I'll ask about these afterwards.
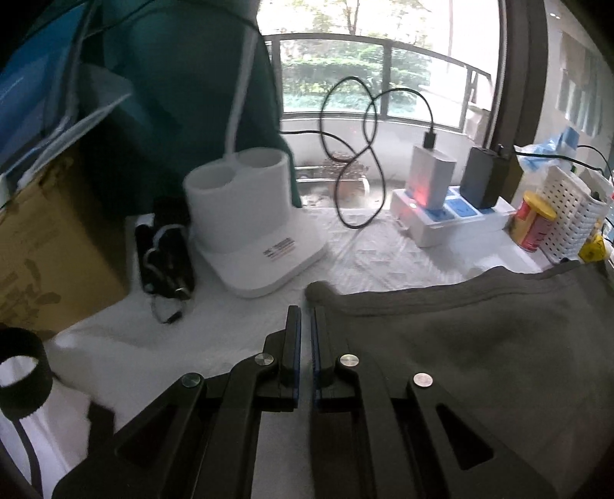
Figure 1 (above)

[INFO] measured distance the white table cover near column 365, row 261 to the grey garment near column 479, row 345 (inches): 4.7
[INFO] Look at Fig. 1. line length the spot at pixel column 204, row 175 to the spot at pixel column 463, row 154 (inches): 80.4
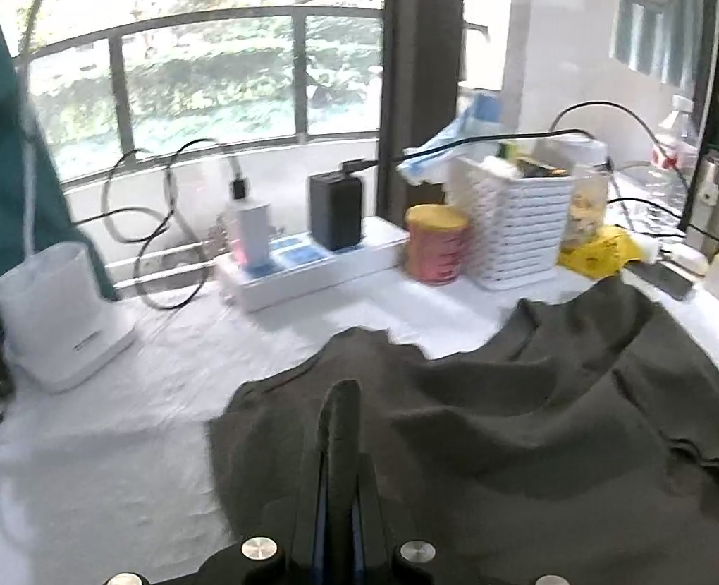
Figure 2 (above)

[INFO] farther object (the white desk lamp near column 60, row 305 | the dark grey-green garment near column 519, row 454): white desk lamp
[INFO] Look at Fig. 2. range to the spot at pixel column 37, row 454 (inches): 8.1
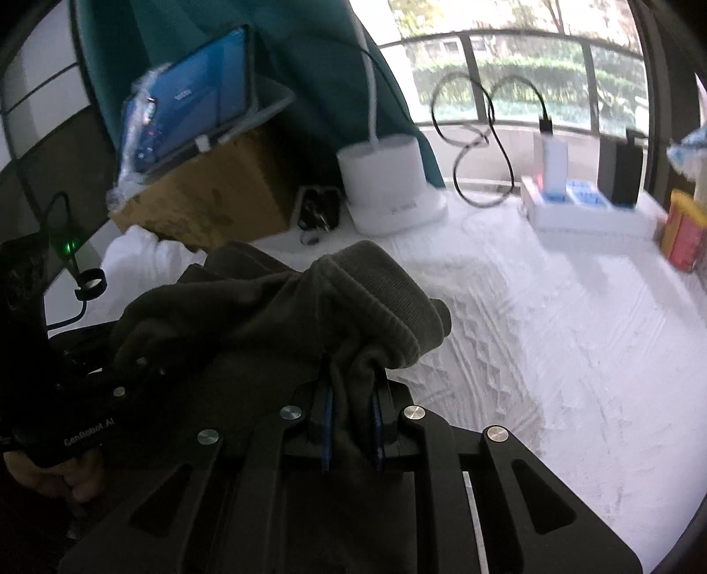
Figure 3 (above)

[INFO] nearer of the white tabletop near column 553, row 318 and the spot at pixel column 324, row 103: white tabletop near column 553, row 318
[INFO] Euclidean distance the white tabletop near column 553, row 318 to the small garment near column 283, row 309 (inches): 6.2
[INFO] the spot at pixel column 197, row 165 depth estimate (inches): 9.3
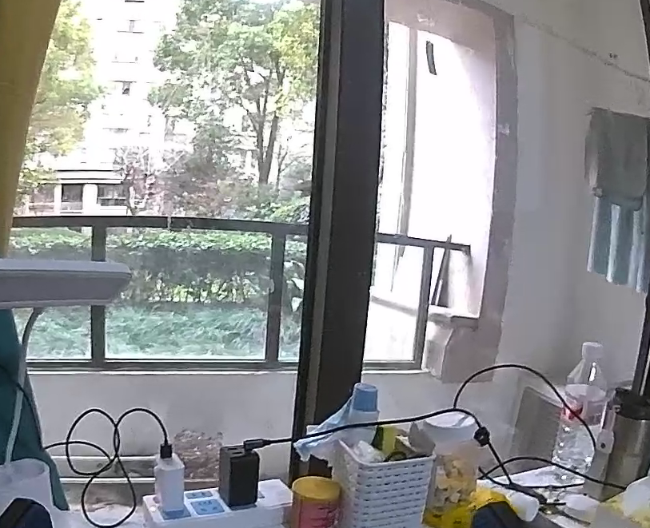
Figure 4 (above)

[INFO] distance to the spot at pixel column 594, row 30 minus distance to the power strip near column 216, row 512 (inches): 21.7
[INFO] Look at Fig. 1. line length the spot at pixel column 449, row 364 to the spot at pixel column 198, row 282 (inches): 7.7
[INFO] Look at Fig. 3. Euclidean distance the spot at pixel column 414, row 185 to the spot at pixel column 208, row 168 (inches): 8.5
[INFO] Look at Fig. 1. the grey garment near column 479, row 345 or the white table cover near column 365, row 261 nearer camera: grey garment
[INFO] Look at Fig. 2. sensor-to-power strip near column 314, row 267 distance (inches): 14.8
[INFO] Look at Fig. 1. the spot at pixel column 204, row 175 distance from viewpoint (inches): 6.3
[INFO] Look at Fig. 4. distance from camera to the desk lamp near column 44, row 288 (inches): 13.4
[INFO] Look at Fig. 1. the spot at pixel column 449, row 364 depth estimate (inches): 4.8
